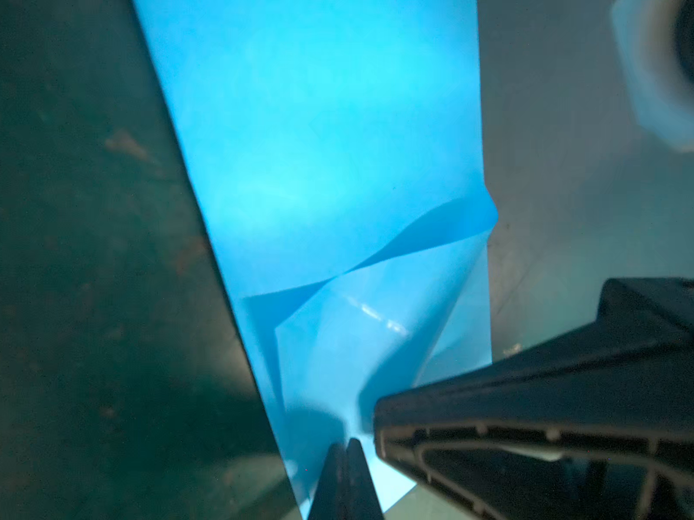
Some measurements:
the surface at (x=643, y=198) rearward offset from the surface at (x=196, y=311) = 13.6 centimeters.
the surface at (x=596, y=117) z distance from camera = 15.0 centimeters.
farther one between the surface at (x=384, y=154) and the surface at (x=482, y=250) = The surface at (x=482, y=250).
distance from camera to the surface at (x=315, y=249) = 7.8 centimeters.
the surface at (x=482, y=250) ↔ the surface at (x=196, y=311) distance = 10.3 centimeters.
the surface at (x=368, y=122) camera distance = 8.1 centimeters.
the surface at (x=596, y=117) / the surface at (x=315, y=249) distance = 16.4 centimeters.
